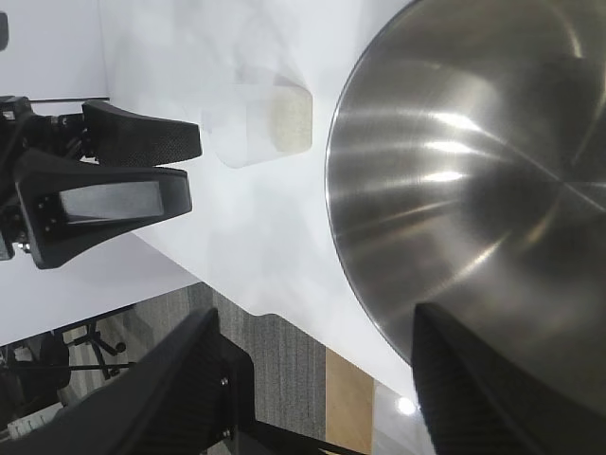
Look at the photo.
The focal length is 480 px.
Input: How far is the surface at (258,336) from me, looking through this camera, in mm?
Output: It's 1607 mm away.
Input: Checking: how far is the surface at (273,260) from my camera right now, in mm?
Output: It's roughly 477 mm from the lens.
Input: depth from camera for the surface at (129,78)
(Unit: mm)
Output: Approximately 665 mm.
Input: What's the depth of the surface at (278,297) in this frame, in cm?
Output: Somewhere near 47.5 cm.
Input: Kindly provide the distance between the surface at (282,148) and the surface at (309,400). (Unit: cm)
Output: I'd say 121.0 cm.
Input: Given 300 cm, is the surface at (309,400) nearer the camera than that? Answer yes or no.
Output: yes
